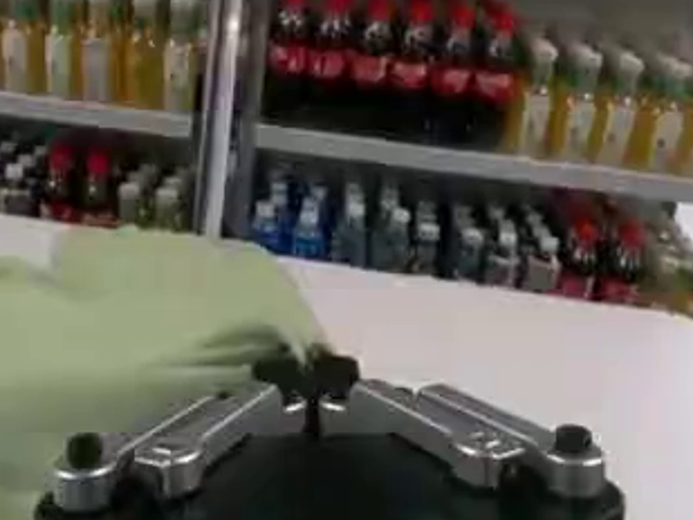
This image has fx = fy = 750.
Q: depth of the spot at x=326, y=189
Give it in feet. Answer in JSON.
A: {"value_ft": 4.8}
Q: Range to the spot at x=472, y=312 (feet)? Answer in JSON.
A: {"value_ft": 1.9}
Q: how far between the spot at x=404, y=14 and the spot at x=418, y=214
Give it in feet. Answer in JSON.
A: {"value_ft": 1.2}
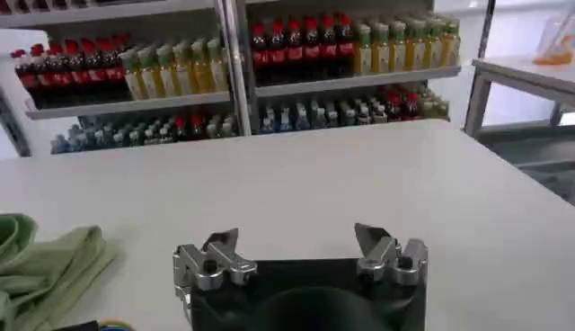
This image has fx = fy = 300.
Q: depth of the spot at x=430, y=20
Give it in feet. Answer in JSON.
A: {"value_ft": 4.1}
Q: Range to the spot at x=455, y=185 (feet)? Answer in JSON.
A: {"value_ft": 1.3}
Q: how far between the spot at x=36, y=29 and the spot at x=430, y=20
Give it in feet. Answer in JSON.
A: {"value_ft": 5.9}
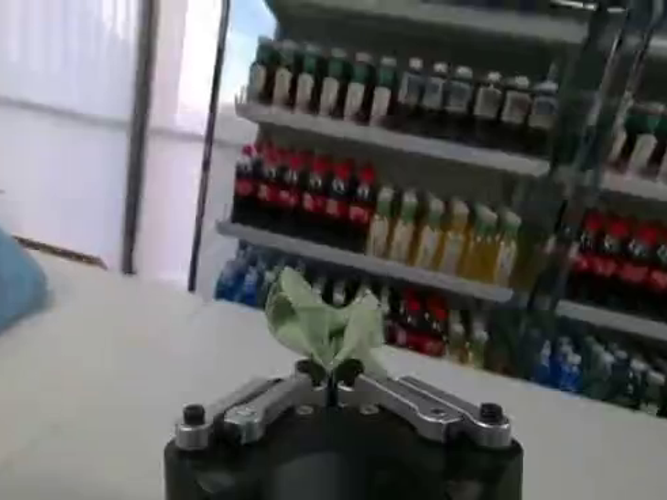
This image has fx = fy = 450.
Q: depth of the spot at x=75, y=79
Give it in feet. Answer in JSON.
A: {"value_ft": 6.4}
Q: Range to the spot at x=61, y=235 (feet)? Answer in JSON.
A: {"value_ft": 7.0}
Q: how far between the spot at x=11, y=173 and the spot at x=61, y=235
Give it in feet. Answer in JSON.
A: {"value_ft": 1.3}
